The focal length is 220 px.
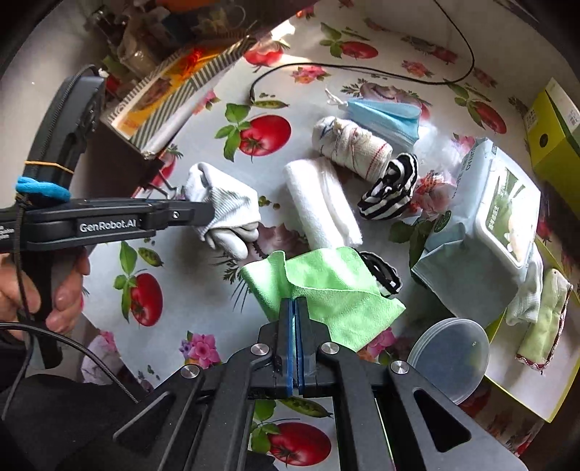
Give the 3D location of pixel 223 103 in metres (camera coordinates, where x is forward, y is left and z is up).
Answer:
(0.274, 0.100, 0.214)

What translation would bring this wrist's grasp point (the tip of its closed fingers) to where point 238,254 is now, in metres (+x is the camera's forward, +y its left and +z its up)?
(0.060, 0.045, 0.029)

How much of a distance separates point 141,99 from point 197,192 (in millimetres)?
456

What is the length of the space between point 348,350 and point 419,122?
10.74 inches

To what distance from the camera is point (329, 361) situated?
73mm

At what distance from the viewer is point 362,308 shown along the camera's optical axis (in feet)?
0.41

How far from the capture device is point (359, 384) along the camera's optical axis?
0.06 m

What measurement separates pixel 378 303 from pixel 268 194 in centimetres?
15.4

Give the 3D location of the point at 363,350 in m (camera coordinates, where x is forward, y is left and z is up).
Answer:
(0.175, -0.065, -0.093)

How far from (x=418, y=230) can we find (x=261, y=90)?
0.28 metres

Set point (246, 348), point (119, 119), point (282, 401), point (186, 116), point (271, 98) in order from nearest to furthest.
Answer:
1. point (246, 348)
2. point (282, 401)
3. point (271, 98)
4. point (186, 116)
5. point (119, 119)

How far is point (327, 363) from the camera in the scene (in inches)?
2.89

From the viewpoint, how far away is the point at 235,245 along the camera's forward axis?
186mm

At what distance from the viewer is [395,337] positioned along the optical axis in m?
0.17

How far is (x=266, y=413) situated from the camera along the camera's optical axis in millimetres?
177

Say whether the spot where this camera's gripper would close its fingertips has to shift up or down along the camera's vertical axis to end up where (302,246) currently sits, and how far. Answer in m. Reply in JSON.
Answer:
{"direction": "up", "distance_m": 0.036}

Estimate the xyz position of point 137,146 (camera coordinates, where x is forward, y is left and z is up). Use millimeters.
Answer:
(293, 265, 174)

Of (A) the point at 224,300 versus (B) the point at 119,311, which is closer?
(A) the point at 224,300

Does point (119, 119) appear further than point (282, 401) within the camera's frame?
Yes

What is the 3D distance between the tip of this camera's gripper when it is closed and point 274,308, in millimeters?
12

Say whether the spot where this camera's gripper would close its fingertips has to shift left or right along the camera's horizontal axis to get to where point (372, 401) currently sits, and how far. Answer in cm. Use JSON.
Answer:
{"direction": "right", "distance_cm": 2.3}

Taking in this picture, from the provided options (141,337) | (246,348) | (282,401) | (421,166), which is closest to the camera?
(246,348)

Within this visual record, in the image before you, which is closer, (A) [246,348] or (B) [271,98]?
(A) [246,348]

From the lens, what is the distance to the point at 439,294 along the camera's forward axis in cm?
14.7

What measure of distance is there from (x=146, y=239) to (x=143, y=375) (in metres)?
0.18

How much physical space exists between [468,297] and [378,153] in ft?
0.47

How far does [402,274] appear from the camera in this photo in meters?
0.18
